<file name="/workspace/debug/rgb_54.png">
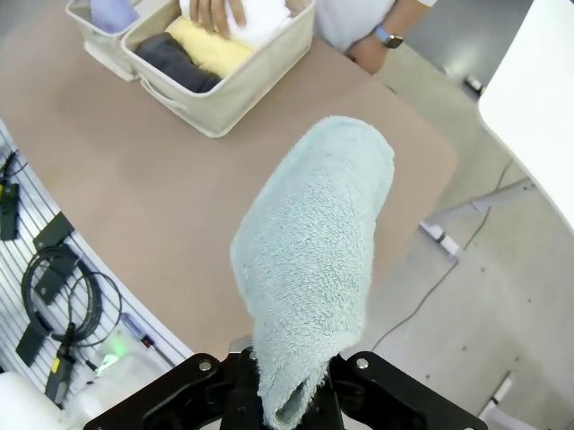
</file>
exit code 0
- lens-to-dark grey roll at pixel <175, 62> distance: 19 inches
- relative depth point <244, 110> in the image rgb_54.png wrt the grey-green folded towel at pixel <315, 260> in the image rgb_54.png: 17 inches
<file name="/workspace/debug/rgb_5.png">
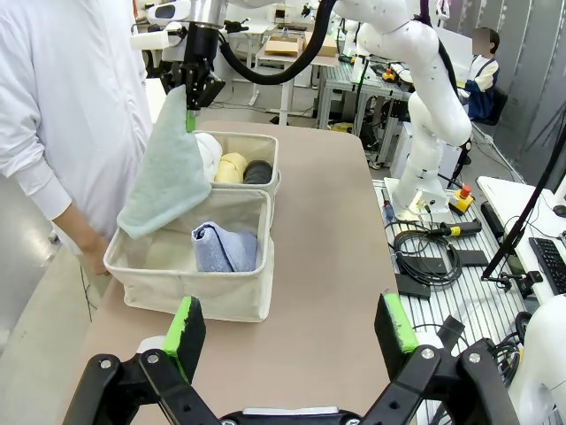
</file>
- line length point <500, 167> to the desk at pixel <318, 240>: 128 inches
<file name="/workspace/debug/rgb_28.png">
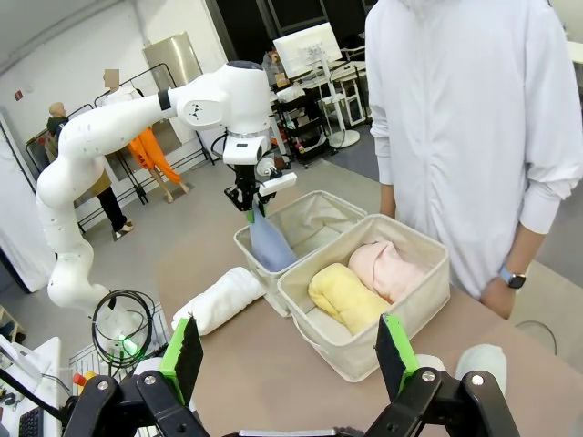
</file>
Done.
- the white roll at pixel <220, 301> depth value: 29 inches
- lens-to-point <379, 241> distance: 29 inches
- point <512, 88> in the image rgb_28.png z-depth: 16 inches
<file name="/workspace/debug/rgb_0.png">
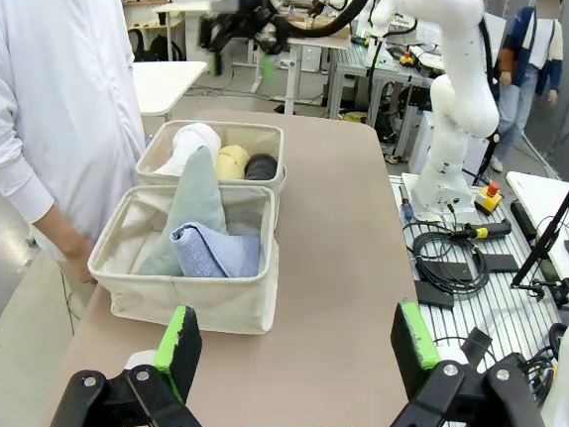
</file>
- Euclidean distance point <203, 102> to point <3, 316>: 102 inches
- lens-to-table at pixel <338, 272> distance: 26 inches
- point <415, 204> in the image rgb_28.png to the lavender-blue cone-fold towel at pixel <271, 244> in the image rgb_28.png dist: 13 inches
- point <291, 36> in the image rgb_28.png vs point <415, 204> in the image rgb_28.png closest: Point <415, 204> in the image rgb_28.png
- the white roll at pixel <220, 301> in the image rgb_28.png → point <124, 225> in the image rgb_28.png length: 130 inches
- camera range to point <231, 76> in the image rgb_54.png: 17 inches
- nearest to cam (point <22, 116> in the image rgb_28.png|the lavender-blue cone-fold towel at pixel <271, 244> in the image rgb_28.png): The lavender-blue cone-fold towel at pixel <271, 244> in the image rgb_28.png
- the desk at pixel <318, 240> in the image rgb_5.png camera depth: 29 inches
